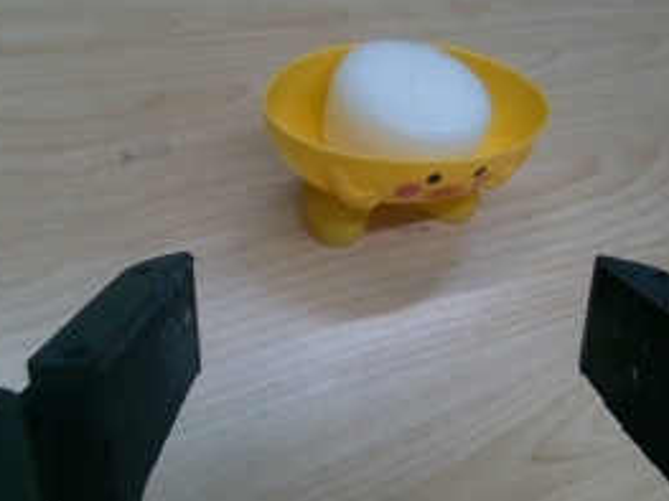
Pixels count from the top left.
What depth does the camera see the point at (250, 62) at? A rough figure will do. Answer: The camera is separated from the point at (250, 62) by 31 centimeters.
How far is it from the point at (639, 240) over to the bowl at pixel (408, 169)? A rough figure will do. Answer: From the point at (639, 240) to the bowl at pixel (408, 169) it is 16 centimeters.
Do you think the point at (634, 222) or the bowl at pixel (408, 169) is closer to the camera? Answer: Out of the point at (634, 222) and the bowl at pixel (408, 169), closest to the camera is the bowl at pixel (408, 169).
